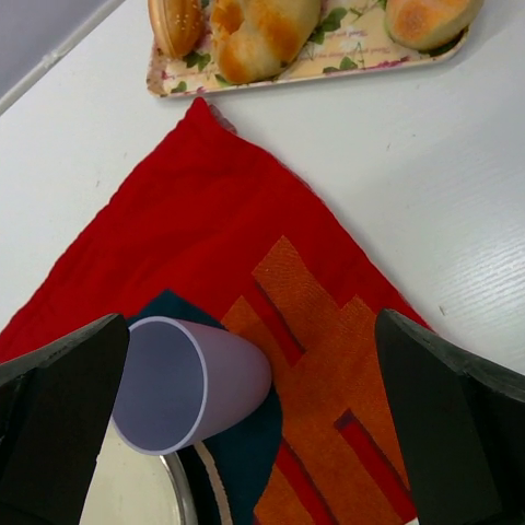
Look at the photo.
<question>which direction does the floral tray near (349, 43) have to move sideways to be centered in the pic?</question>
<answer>Left.</answer>
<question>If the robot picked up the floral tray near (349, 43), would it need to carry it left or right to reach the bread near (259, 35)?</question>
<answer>Left.</answer>
